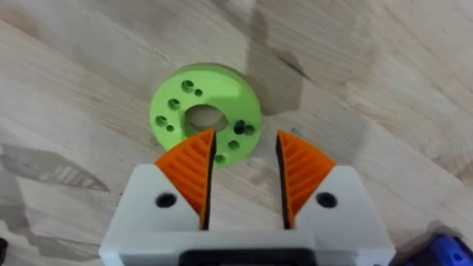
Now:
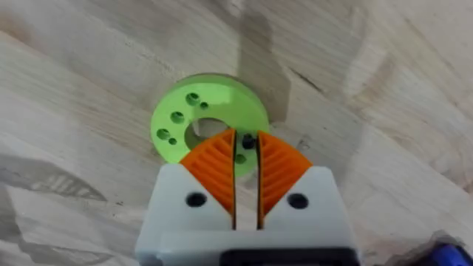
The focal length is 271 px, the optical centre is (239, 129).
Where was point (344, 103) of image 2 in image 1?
[332, 90]
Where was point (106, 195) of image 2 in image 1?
[109, 186]
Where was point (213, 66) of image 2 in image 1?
[206, 56]
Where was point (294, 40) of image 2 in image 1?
[281, 29]
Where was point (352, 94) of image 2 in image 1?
[339, 81]
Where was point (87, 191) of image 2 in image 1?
[91, 181]
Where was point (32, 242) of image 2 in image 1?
[40, 235]
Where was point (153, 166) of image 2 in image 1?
[152, 156]
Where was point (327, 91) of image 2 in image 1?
[315, 79]
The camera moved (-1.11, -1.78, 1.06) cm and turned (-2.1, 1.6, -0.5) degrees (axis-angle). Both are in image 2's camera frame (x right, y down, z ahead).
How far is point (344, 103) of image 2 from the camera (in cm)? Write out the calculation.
In image 1: (332, 90)
Lens distortion: small
With the camera's turn undone = (332, 90) rotated by (2.1, -1.6, 0.5) degrees = (325, 81)
Disparity in y = 81 - 103 = -22 px
Pixels from centre = 81 - 129 = -48 px
Depth = (focal length * move down - pixels from centre * move ahead) / disparity = (271 * (-1.78) - (-48) * 1.06) / (-22) = (-482.38 - (-50.88)) / (-22) = -431.5 / (-22) = 19.6 cm
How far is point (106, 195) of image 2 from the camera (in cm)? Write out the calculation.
In image 1: (109, 186)
Lens distortion: small
With the camera's turn undone = (109, 186) rotated by (2.1, -1.6, 0.5) degrees = (100, 175)
Disparity in y = 175 - 195 = -20 px
Pixels from centre = 175 - 129 = 46 px
Depth = (focal length * move down - pixels from centre * move ahead) / disparity = (271 * (-1.78) - 46 * 1.06) / (-20) = (-482.38 - 48.76) / (-20) = -531.14 / (-20) = 26.6 cm
